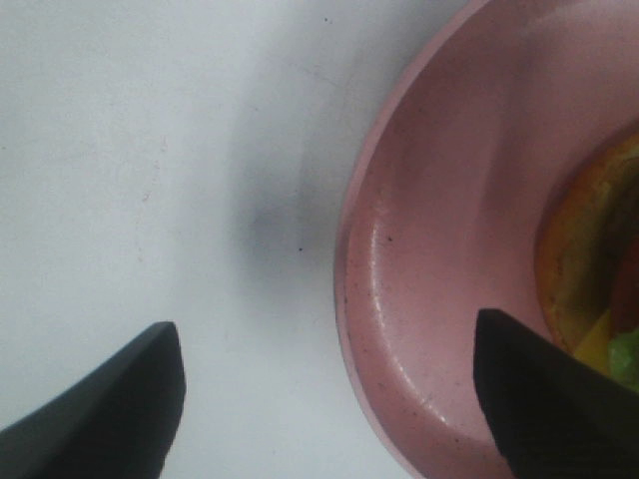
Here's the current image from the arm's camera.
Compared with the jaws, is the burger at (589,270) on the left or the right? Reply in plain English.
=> Right for the burger at (589,270).
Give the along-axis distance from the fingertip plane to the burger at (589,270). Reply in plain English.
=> 41 millimeters from the fingertips.
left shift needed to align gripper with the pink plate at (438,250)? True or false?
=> false
